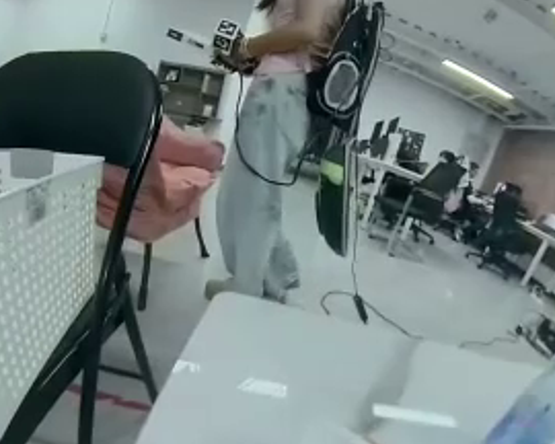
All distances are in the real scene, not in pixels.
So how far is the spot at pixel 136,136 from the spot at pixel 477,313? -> Straight line: 2.29 m.
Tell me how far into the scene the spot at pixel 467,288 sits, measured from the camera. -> It's about 2.35 m away.
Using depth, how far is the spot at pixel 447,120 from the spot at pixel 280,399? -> About 6.14 m, straight-line.
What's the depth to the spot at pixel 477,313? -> I'd say 1.88 m.
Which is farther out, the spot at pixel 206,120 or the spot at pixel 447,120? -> The spot at pixel 447,120, it's more distant.
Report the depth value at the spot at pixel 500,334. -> I'd estimate 1.62 m.
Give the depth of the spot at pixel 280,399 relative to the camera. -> About 0.32 m from the camera.
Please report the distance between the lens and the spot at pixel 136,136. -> 0.47 m or so.
